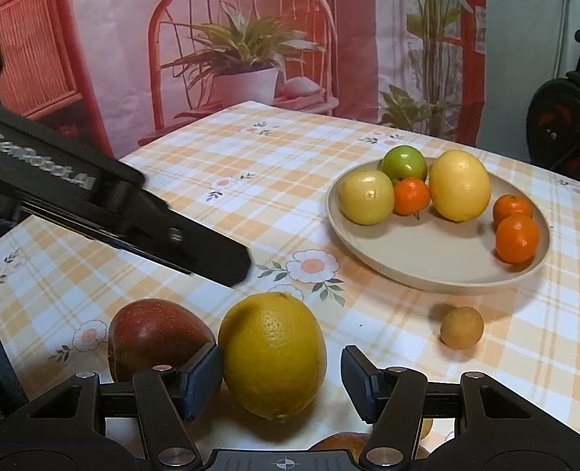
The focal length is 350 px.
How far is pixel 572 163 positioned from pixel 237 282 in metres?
1.38

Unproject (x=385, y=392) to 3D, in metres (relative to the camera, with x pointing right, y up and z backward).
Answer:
(0.028, -0.044, -0.091)

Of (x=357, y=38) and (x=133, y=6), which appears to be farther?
(x=357, y=38)

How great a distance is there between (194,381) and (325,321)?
0.434 ft

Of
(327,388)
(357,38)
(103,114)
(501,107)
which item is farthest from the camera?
(501,107)

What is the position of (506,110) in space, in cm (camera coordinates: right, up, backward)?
(92.9, 56.4, -125.0)

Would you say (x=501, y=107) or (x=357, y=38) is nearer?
(x=357, y=38)

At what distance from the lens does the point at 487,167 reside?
0.39 meters

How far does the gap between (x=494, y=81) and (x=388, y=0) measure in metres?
0.80

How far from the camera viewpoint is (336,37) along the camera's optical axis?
2.323 feet

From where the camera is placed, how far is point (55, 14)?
46.8 cm

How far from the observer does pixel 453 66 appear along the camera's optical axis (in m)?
0.82

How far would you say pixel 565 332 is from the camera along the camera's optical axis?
182mm

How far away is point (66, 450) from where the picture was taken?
0.05 m

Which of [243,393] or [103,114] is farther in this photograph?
[103,114]

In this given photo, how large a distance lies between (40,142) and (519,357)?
0.25 meters

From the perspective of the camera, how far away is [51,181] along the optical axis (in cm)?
7.8

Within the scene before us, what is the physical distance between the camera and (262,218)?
0.32 meters

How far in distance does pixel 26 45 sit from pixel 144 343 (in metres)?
0.70

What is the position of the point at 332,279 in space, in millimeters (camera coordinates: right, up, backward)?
(31, -31, -249)

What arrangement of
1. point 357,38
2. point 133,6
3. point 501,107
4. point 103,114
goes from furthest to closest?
1. point 501,107
2. point 357,38
3. point 103,114
4. point 133,6

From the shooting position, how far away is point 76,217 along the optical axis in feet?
0.28

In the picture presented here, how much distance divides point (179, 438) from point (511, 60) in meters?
1.63
